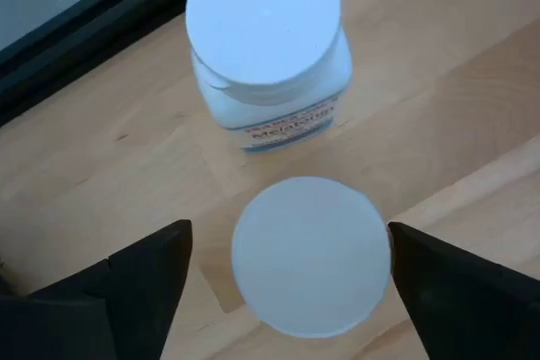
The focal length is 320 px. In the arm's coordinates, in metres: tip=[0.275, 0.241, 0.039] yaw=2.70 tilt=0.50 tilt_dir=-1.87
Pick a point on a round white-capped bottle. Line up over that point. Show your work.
Round white-capped bottle: at (309, 254)
Going straight down, the gripper lands at: (289, 239)
Error right in the picture ≈ 0.005 m
Error up in the picture ≈ -0.004 m
Picture right, in the arm's axes = (cos(yaw), sin(yaw)) = (cos(2.70), sin(2.70)) = (-0.904, 0.427)
Picture up, in the arm's axes = (-sin(yaw), cos(yaw)) = (-0.427, -0.904)
Move = error right × picture right + error up × picture up = 0.005 × (-0.904, 0.427) + (-0.004) × (-0.427, -0.904) = (-0.003, 0.006) m
Target = tip + move = (0.275, 0.241) + (-0.003, 0.006) = (0.272, 0.247) m
Distance to move = √((-0.003)² + 0.006²) = 0.007 m
Lined up already (within 0.02 m)? 0.007 < 0.02, so yes
